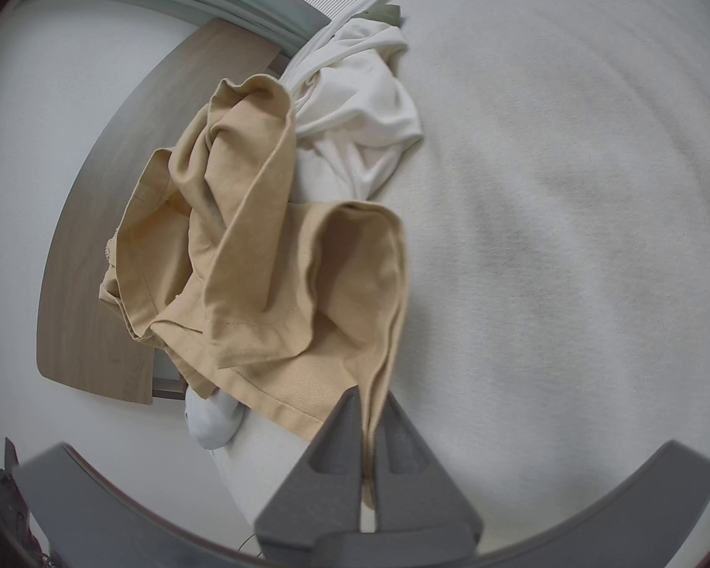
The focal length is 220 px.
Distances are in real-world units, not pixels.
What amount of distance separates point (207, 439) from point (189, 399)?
0.044 metres

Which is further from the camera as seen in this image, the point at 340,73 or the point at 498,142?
the point at 340,73

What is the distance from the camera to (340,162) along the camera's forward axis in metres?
0.109

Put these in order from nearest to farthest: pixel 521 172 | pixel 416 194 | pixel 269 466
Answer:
pixel 521 172
pixel 416 194
pixel 269 466

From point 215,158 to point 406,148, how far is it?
10.3cm

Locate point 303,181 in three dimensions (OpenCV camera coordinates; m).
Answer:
(-0.029, -0.057, 0.115)

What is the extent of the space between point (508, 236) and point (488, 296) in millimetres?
21

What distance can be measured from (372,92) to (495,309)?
123 millimetres

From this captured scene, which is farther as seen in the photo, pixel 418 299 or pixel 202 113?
pixel 202 113

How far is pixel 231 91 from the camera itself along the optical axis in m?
0.099

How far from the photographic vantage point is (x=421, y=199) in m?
0.092

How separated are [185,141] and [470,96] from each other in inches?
6.62

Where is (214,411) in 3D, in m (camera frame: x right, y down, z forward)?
(-0.117, 0.106, 0.152)

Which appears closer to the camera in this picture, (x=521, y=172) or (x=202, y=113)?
(x=521, y=172)

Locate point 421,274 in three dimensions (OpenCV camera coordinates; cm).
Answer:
(2.6, -0.3, 8.5)

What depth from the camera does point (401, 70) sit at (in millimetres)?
116

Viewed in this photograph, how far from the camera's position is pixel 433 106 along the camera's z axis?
0.305 ft

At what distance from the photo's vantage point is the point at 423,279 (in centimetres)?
8.4

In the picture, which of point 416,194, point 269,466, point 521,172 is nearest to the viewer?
point 521,172

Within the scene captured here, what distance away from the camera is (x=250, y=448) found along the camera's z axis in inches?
6.28

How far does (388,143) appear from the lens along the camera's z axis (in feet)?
0.330

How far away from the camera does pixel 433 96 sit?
9.3cm

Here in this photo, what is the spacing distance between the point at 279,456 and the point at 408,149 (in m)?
0.207
